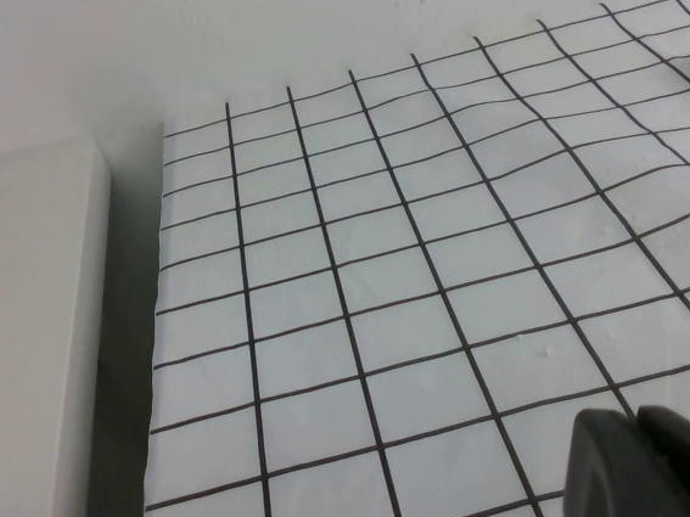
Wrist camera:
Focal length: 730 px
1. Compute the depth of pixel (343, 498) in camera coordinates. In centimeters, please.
The camera sees pixel (343, 498) at a depth of 28.8 cm.
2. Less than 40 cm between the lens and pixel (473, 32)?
Nope
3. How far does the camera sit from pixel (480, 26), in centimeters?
Relative to the camera, pixel (480, 26) sits at a depth of 58.5 cm.
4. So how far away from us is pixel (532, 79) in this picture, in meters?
The estimated depth of pixel (532, 79) from the camera is 0.515 m.
